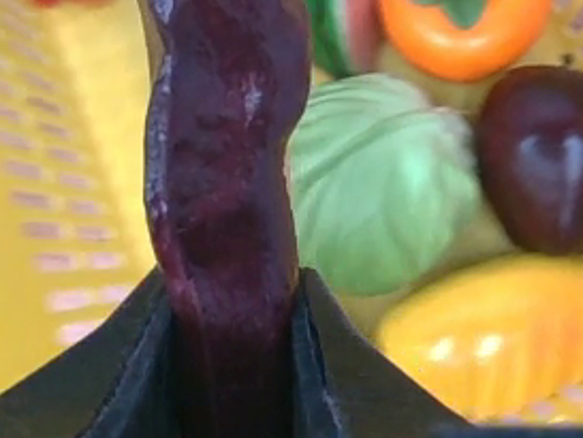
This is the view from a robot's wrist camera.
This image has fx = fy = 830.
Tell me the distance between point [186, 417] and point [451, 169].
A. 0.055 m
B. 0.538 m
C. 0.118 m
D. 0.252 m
D

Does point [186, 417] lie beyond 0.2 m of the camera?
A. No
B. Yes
A

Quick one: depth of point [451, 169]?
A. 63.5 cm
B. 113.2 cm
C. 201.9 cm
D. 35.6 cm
D

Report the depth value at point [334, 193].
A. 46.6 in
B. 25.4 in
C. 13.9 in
C

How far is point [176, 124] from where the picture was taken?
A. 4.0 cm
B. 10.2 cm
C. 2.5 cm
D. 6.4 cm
B

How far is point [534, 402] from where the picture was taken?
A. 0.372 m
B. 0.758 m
A

